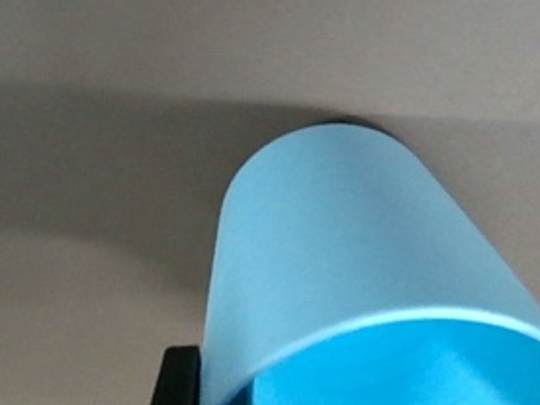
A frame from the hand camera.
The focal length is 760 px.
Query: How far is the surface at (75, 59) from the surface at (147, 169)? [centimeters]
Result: 3.6 centimeters.
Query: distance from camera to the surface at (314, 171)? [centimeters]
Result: 17.2 centimeters.
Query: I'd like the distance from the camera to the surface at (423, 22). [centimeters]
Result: 17.8 centimeters.
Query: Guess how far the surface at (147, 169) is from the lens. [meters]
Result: 0.206 meters.
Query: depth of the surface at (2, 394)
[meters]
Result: 0.261 meters.
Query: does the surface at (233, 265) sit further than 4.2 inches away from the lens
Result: Yes.
